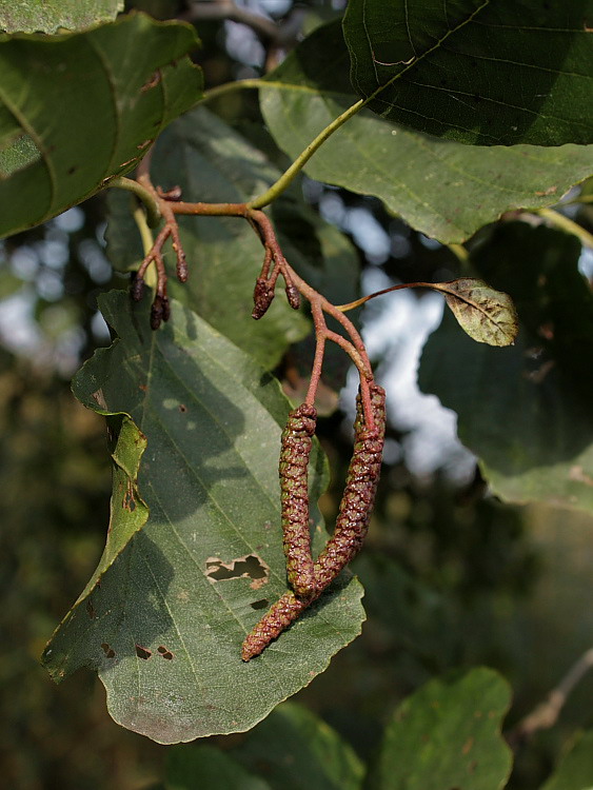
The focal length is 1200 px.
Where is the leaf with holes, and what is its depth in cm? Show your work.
Position in the image: (196, 538)
Opposite edges: (174, 301), (209, 734)
Span in pixels = √((209 − 174)² + (734 − 301)²) = 434 px
Actual span ≈ 5.8 cm
Depth = focal length × actual span / span in pixels = 1200 × 5.8 / 434 = 16.0 cm
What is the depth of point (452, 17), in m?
0.15
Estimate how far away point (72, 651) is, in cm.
15.1
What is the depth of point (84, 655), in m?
0.15
